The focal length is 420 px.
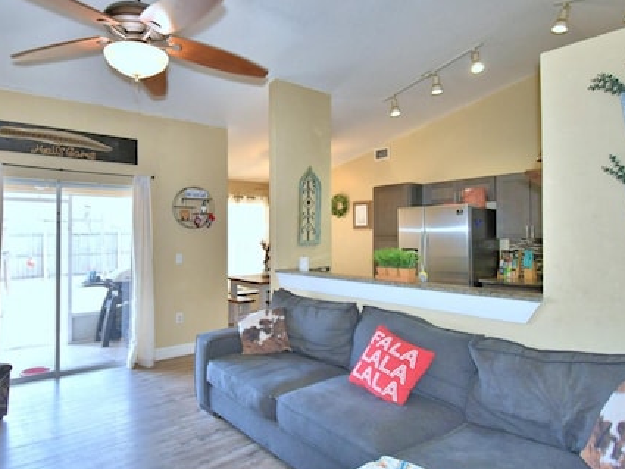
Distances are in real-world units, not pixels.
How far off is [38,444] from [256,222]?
529 centimetres

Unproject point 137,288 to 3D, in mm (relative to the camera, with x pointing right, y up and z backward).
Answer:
(-1920, -593, -4400)

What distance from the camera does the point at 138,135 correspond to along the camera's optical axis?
453cm

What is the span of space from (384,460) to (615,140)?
74.2 inches

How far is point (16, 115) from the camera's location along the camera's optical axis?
3.75 metres

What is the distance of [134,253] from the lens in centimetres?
440

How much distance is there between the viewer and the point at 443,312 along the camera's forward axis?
2.83 meters

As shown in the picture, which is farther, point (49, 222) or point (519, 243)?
point (519, 243)

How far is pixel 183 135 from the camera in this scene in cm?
485

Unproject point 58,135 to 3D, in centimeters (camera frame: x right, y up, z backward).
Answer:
(-257, 99, -398)

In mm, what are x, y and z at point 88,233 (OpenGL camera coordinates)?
(-2418, 16, -4298)

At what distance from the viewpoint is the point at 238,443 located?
2.86 metres

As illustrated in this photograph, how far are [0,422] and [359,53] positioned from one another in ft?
13.9

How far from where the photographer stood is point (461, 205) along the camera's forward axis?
515 centimetres

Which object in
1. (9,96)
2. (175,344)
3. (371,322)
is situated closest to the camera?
(371,322)

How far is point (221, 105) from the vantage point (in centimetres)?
456

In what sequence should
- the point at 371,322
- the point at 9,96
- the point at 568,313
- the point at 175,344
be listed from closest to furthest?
the point at 568,313
the point at 371,322
the point at 9,96
the point at 175,344

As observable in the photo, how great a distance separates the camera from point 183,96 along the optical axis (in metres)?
4.28

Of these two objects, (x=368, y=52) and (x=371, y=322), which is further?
(x=368, y=52)

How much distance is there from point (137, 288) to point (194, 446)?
2126mm

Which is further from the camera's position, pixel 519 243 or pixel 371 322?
pixel 519 243

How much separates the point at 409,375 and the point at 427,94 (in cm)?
373

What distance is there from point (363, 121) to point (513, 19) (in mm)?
2181
